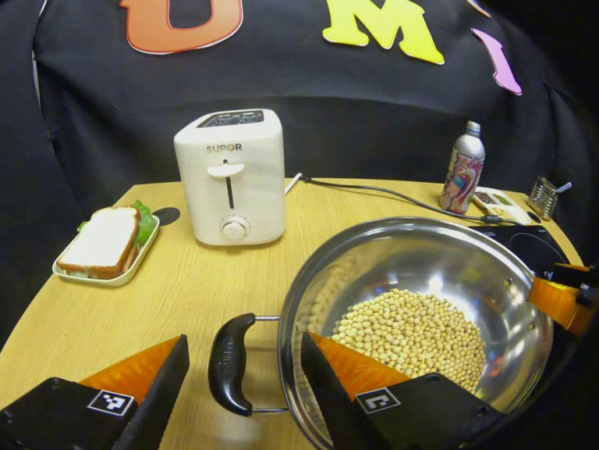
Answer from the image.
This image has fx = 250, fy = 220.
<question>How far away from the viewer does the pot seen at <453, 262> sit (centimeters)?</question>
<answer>23.3 cm.</answer>
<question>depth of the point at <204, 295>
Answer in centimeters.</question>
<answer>Looks like 22.4 cm.</answer>
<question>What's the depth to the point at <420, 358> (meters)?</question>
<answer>About 0.170 m.</answer>
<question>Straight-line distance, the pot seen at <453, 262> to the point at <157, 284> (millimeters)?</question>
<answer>323 mm</answer>
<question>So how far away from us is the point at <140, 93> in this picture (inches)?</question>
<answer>About 15.0 in from the camera.</answer>
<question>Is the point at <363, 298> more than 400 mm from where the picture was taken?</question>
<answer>no</answer>
